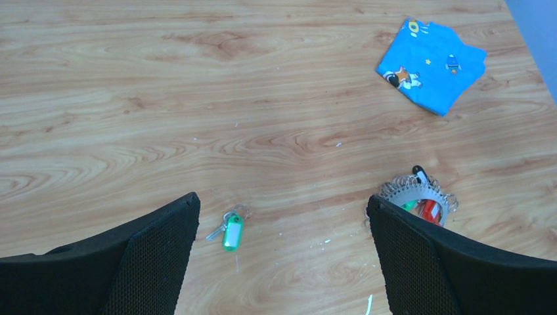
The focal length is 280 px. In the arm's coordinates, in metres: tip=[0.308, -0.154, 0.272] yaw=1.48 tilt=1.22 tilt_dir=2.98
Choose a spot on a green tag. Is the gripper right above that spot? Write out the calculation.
Green tag: pixel (234, 223)
Spot straight below the gripper: (244, 234)
Error right in the image ≈ -0.015 m
Error up in the image ≈ 0.013 m
Image right, in the arm's axes = (cos(yaw), sin(yaw)) = (cos(1.48), sin(1.48)) = (0.091, 0.996)
Image up, in the arm's axes = (-sin(yaw), cos(yaw)) = (-0.996, 0.091)
Move = error right × image right + error up × image up = -0.015 × (0.091, 0.996) + 0.013 × (-0.996, 0.091) = (-0.014, -0.014) m
New position = tip + move = (0.308, -0.154) + (-0.014, -0.014) = (0.294, -0.168) m
Distance to move = √((-0.014)² + (-0.014)²) = 0.01980 m
Lined up (within 0.02 m)? 0.01980 < 0.02, so yes
